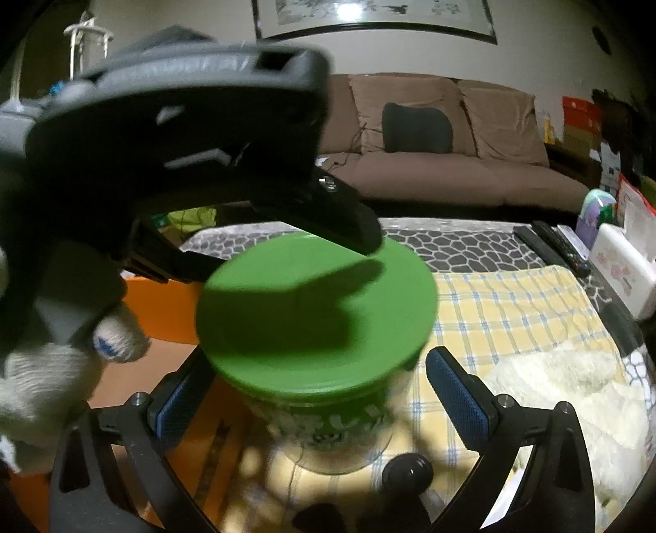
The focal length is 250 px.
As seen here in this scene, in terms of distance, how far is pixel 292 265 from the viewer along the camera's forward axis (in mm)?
110

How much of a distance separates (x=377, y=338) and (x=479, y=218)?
38.92 inches

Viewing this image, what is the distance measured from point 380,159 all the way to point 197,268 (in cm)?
106.1

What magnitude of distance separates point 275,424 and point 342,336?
0.159ft

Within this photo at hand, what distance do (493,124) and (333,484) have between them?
1.603 m

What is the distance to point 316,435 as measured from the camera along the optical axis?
83 mm

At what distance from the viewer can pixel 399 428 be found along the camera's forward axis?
0.165 metres

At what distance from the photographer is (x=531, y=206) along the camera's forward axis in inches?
29.22

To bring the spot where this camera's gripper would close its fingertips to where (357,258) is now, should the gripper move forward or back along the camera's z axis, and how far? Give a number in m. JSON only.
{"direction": "back", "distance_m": 0.021}

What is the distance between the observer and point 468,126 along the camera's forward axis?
1063mm

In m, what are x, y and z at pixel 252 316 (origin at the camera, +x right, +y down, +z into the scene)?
(-0.025, 0.016, 0.087)

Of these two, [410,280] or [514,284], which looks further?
[514,284]

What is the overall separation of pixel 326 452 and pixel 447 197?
919mm

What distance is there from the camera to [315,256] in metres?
0.113

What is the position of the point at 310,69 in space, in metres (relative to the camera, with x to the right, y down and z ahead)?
(-0.002, -0.034, 0.032)

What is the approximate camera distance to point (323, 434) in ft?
0.270

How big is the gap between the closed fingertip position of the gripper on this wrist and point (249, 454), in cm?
12.3

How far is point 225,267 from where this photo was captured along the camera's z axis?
0.113 metres

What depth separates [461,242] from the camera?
1.244ft

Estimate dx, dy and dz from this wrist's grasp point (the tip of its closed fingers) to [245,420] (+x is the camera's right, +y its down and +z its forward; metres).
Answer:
(-0.065, 0.089, 0.050)

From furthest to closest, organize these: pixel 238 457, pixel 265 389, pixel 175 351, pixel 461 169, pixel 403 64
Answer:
pixel 403 64
pixel 461 169
pixel 175 351
pixel 238 457
pixel 265 389

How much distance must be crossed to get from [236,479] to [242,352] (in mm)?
151

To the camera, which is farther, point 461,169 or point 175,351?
point 461,169

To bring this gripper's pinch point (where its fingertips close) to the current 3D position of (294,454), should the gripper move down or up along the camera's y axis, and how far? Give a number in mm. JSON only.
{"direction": "down", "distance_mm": 72}

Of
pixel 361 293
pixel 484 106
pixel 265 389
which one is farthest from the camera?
pixel 484 106

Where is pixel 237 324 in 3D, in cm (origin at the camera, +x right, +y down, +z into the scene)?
(-3.0, 1.8, 8.4)

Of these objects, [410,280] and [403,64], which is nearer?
[410,280]
